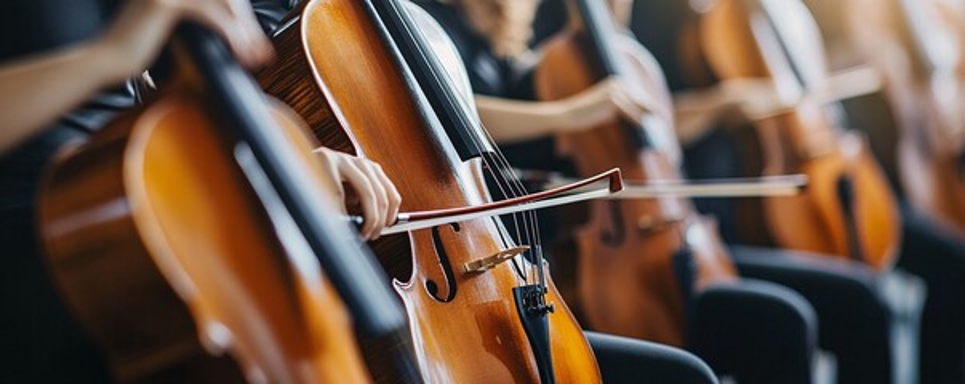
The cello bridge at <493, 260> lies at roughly 72.7 in from the camera.
